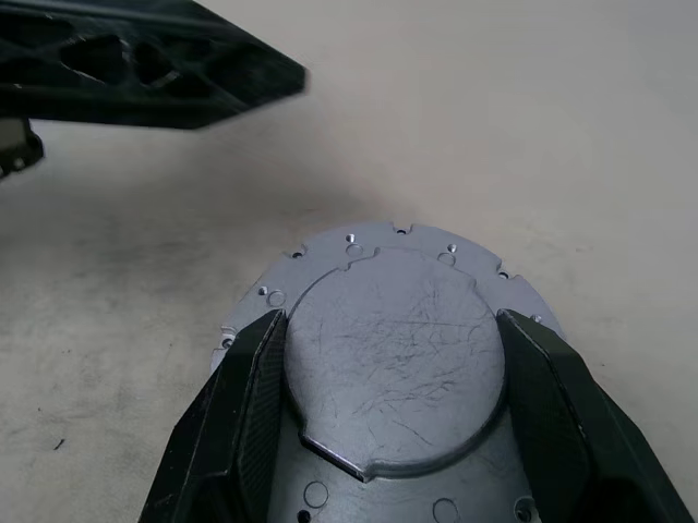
Q1. Determine whether the grey metal lid seen at column 395, row 355 is positioned at a distance of less than 4 cm from the camera. Return a boolean.
A1. False

Q2. Can you estimate how far the point at column 376, row 417 is from the grey metal lid seen at column 395, row 355? (in centimetres) Leave out the unit.
A2. 1.4

Q3. Is the point at column 267, row 353 at less than 12 cm from the camera? Return a boolean.
A3. True

